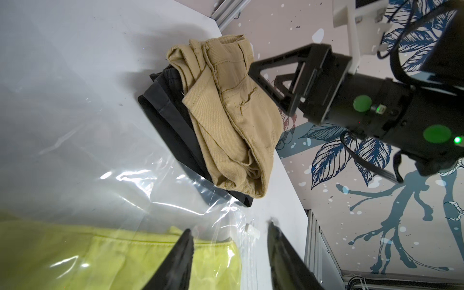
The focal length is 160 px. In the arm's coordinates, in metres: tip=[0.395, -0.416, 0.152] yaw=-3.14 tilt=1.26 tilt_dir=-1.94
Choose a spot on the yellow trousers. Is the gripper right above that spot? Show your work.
Yellow trousers: pixel (100, 256)
Where the gripper would land: (152, 245)
Offset right in the picture ≈ -0.037 m
Offset up in the picture ≈ -0.009 m
Picture right, in the arm's axes = (cos(yaw), sin(yaw)) = (cos(-3.14), sin(-3.14)) = (-1.000, -0.002)
Picture up, in the arm's axes = (-sin(yaw), cos(yaw)) = (0.002, -1.000)
Move = offset right · picture right + offset up · picture up = -0.037 · (-1.000, -0.002) + (-0.009) · (0.002, -1.000) = (0.037, 0.009) m
Target = tip + move = (0.395, -0.416) + (0.037, 0.009) = (0.432, -0.407) m
Distance to move = √(0.037² + 0.009²) = 0.038 m
Lined up (within 0.02 m)? 0.038 ≥ 0.02, so no
